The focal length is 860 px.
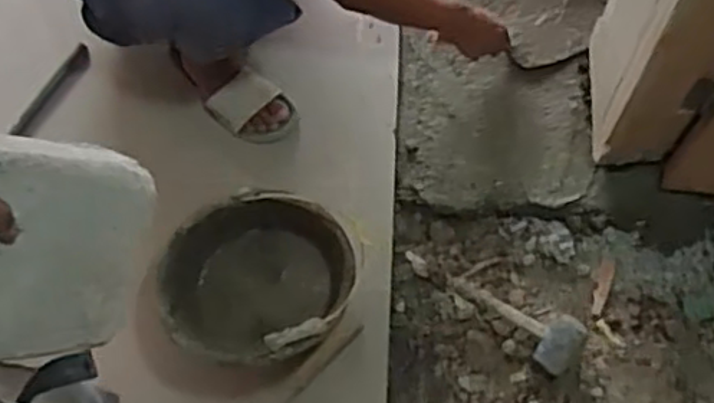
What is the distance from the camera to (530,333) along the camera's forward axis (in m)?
1.387

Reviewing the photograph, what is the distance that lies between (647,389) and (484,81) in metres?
0.584

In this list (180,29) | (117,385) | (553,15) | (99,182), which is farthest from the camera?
(553,15)

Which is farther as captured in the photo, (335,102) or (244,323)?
(335,102)

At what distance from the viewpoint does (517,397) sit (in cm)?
138.3

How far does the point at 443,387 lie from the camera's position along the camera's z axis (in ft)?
4.553

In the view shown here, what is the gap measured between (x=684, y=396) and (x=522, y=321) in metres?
0.283

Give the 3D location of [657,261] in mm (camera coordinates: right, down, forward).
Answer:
(500, 99, 1409)

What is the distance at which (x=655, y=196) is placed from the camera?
55.42 inches

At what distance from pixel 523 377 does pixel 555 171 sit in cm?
34.2

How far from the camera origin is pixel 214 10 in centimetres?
123.3

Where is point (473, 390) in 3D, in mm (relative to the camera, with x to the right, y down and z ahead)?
(188, 304, 1386)

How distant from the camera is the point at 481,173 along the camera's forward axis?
4.750 feet

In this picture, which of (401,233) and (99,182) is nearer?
(99,182)

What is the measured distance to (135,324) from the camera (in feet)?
4.608

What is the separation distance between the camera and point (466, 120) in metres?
1.482

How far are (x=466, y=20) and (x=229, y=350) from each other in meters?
0.638

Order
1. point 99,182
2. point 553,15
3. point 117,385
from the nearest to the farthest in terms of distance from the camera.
point 99,182
point 117,385
point 553,15

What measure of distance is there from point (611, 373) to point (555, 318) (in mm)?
125

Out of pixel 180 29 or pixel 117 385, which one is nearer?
pixel 180 29

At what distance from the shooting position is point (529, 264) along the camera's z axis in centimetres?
143.2

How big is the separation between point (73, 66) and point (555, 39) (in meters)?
0.865

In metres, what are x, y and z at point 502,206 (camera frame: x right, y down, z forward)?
(0.245, 0.008, 1.436)
